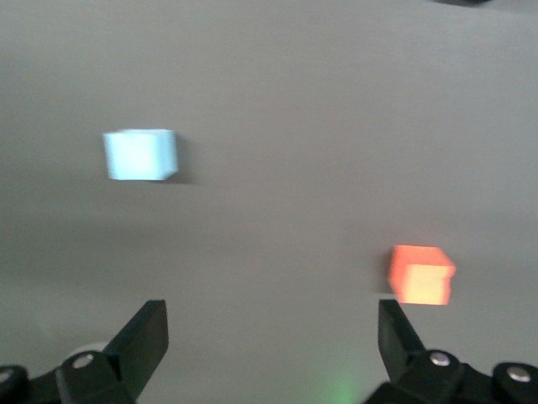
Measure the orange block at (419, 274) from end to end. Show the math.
Actual size ≈ 9.3 cm
Edge pixels: (389, 273), (451, 276)
Size in the image = √((451 − 389)² + (276 − 273)²) = 62 px
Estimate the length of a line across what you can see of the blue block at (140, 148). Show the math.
Actual size ≈ 6.3 cm
Edge pixels: (140, 130), (140, 179)
Size in the image = 179 − 130 = 49 px
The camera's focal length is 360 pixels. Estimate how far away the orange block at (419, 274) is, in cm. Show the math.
Depth = focal length × actual size ÷ size in the image = 360 × 9.3 ÷ 62 = 54.0 cm
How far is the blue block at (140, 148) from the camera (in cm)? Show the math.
Depth = focal length × actual size ÷ size in the image = 360 × 6.3 ÷ 49 = 46.3 cm
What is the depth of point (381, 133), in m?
0.51
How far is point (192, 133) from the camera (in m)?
0.51
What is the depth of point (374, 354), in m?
0.61
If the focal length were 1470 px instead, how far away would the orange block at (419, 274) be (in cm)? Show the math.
Depth = focal length × actual size ÷ size in the image = 1470 × 9.3 ÷ 62 = 220.5 cm
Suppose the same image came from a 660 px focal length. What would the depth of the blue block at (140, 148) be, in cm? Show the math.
Depth = focal length × actual size ÷ size in the image = 660 × 6.3 ÷ 49 = 84.9 cm
